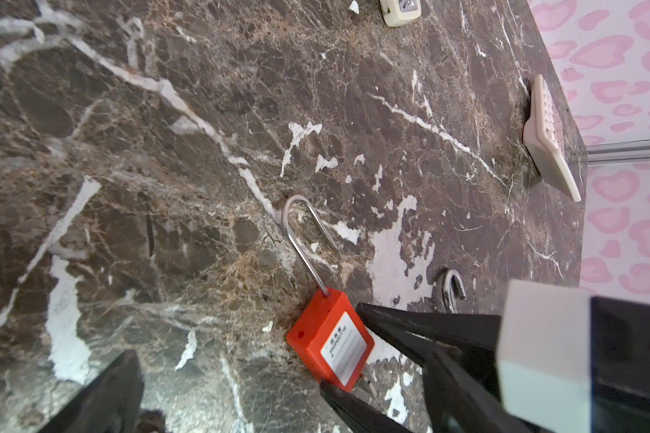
sideways alignment to the padlock located at (330, 338):
Right by 3.0 centimeters.
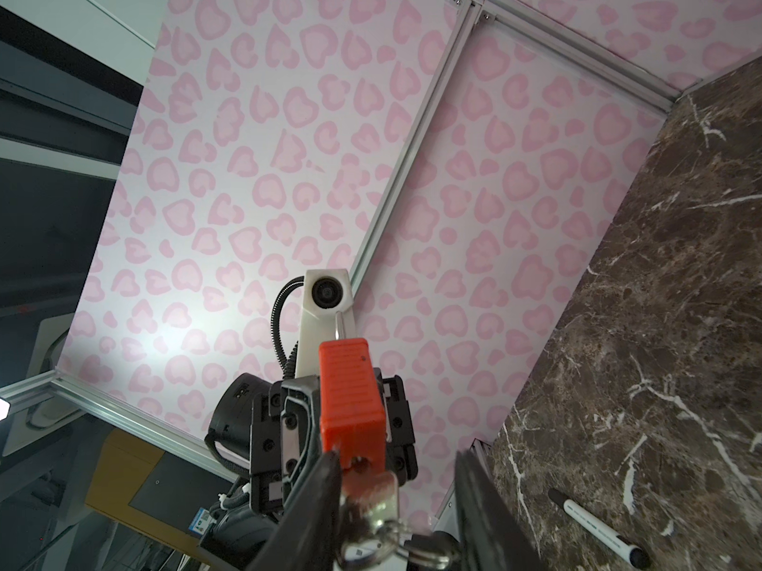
sideways alignment to the marker located at (628, 552):
Right by 21.8 centimeters.
